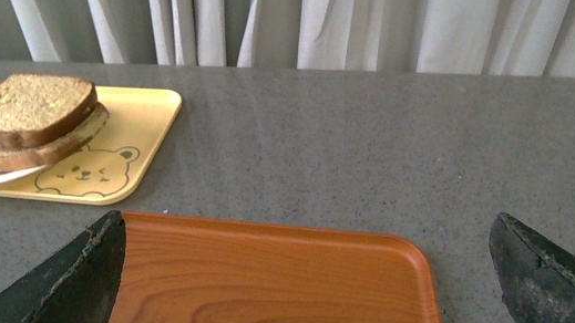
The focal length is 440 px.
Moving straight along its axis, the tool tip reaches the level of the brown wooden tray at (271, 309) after 6 inches.
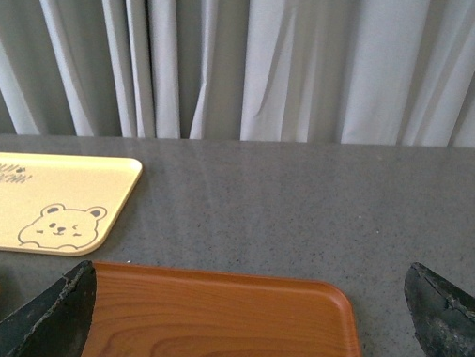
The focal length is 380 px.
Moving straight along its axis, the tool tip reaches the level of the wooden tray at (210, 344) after 6 inches.
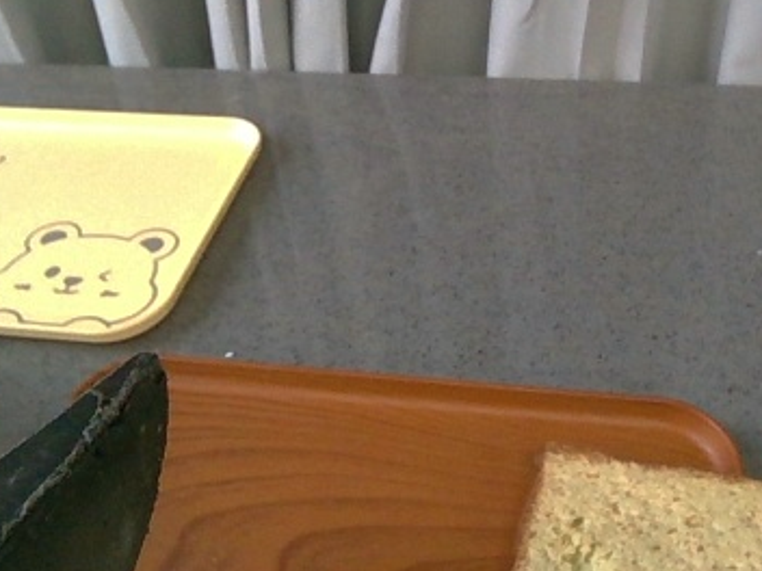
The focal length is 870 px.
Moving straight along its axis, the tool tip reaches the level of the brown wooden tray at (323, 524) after 6 inches.
